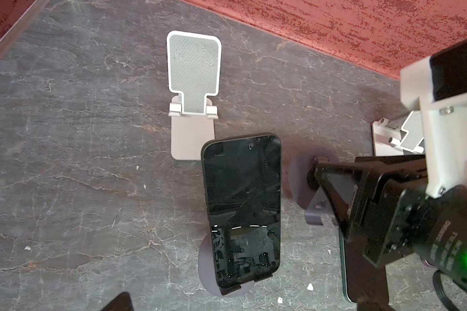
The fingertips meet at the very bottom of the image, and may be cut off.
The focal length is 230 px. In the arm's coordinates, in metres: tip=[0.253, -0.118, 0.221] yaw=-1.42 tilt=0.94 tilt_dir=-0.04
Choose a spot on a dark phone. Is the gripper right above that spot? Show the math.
Dark phone: pixel (242, 162)
Where the gripper would land: (202, 293)
Gap right in the image ≈ 0.014 m
Gap up in the image ≈ 0.096 m
Image right, in the arm's axes = (cos(yaw), sin(yaw)) = (cos(-1.42), sin(-1.42)) = (0.150, -0.989)
Image up, in the arm's axes = (-sin(yaw), cos(yaw)) = (0.989, 0.150)
Move = gap right × image right + gap up × image up = 0.014 × (0.150, -0.989) + 0.096 × (0.989, 0.150) = (0.097, 0.001) m
Goal = tip + move = (0.253, -0.118) + (0.097, 0.001) = (0.350, -0.117) m
Distance to move = √(0.097² + 0.001²) = 0.097 m
Lined up (within 0.02 m)? 0.097 ≥ 0.02, so no
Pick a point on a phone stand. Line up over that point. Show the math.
Phone stand: pixel (192, 50)
Where the gripper would land: (202, 293)
Gap right in the image ≈ -0.041 m
Gap up in the image ≈ 0.256 m
Image right, in the arm's axes = (cos(yaw), sin(yaw)) = (cos(-1.42), sin(-1.42)) = (0.150, -0.989)
Image up, in the arm's axes = (-sin(yaw), cos(yaw)) = (0.989, 0.150)
Move = gap right × image right + gap up × image up = -0.041 × (0.150, -0.989) + 0.256 × (0.989, 0.150) = (0.247, 0.079) m
Goal = tip + move = (0.253, -0.118) + (0.247, 0.079) = (0.500, -0.039) m
Distance to move = √(0.247² + 0.079²) = 0.259 m
Lined up already (within 0.02 m)? 0.259 ≥ 0.02, so no
